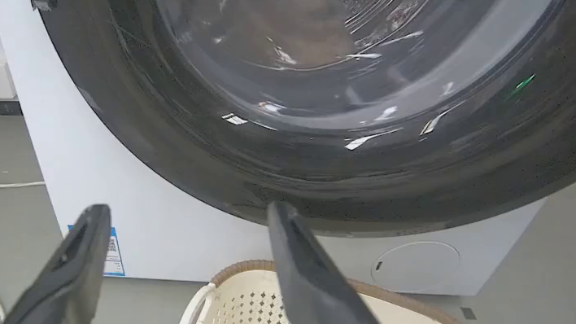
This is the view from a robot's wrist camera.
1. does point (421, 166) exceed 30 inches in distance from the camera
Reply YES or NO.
NO
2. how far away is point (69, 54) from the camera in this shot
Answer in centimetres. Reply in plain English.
The distance between the lens and point (69, 54) is 33.7 centimetres.
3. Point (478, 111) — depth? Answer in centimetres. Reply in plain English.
From the viewpoint of this photo, point (478, 111) is 40.2 centimetres away.
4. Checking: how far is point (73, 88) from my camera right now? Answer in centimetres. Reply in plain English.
From the lens, point (73, 88) is about 38.6 centimetres away.
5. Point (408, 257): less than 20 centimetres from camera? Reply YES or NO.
NO
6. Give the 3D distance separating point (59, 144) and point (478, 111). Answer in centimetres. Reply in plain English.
In the real scene, point (59, 144) and point (478, 111) are separated by 43.1 centimetres, point to point.
